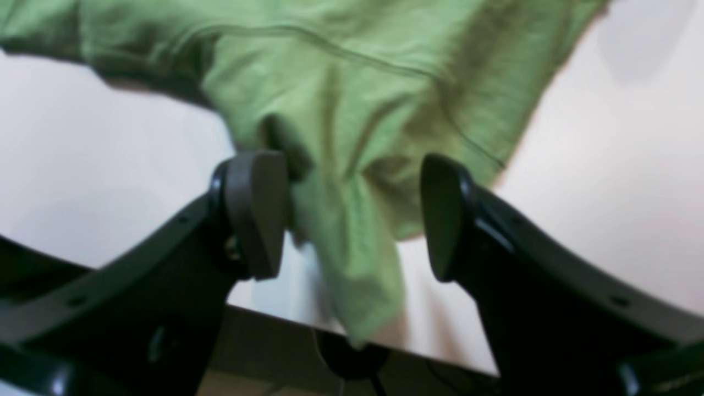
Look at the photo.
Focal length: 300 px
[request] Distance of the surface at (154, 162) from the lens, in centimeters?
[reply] 15.3 cm
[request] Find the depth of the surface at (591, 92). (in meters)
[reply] 0.202 m
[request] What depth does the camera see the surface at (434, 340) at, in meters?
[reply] 0.182 m
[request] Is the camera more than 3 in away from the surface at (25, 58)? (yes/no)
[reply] yes
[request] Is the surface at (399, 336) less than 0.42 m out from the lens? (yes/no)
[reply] yes
